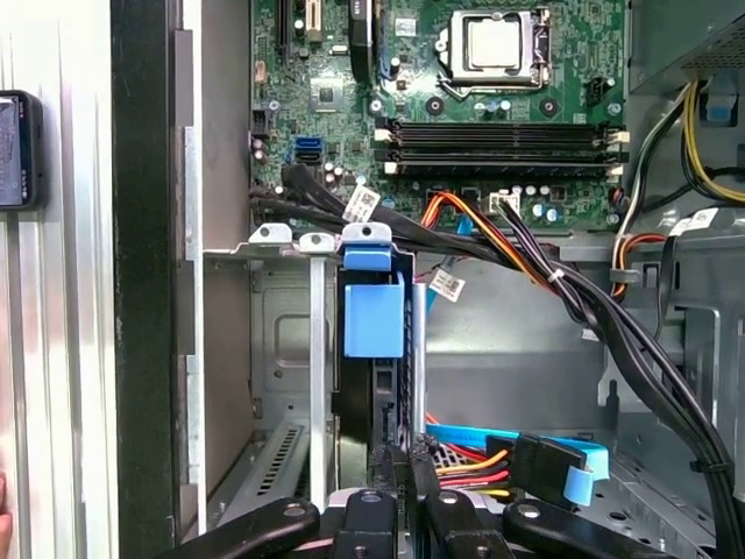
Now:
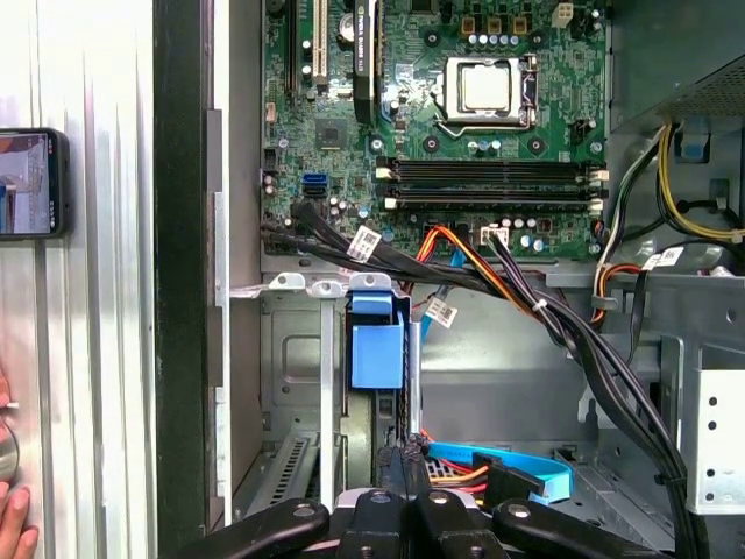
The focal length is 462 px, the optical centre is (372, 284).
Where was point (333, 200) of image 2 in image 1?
[328, 166]
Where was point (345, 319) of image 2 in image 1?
[337, 280]
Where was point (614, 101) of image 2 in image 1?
[633, 59]
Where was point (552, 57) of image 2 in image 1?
[566, 11]
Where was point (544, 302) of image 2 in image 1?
[560, 272]
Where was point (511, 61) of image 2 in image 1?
[522, 14]
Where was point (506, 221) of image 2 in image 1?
[517, 188]
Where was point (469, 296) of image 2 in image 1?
[477, 272]
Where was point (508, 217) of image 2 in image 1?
[518, 184]
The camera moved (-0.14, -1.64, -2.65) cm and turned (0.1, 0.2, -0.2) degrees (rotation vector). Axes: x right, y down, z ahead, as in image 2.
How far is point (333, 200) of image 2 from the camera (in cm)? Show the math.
Match in image 1: (328, 166)
Lens distortion: small
With the camera's turn undone = (328, 166) rotated by (-0.1, -0.2, 0.2) degrees = (327, 167)
Parallax in y = 167 - 200 = -33 px
Pixels from centre = 167 - 284 = -117 px
Depth = (focal length × move down - pixels from centre × move ahead) / parallax = (462 × (-1.64) - (-117) × (-2.65)) / (-33) = (-757.68 - 310.05) / (-33) = -1067.73 / (-33) = 32.4 cm
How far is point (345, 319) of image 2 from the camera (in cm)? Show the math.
Match in image 1: (337, 280)
Lens distortion: small
With the camera's turn undone = (337, 280) rotated by (-0.1, -0.2, 0.2) degrees = (335, 281)
Parallax in y = 281 - 319 = -38 px
Pixels from centre = 281 - 284 = -3 px
Depth = (focal length × move down - pixels from centre × move ahead) / parallax = (462 × (-1.64) - (-3) × (-2.65)) / (-38) = (-757.68 - 7.95) / (-38) = -765.63 / (-38) = 20.1 cm
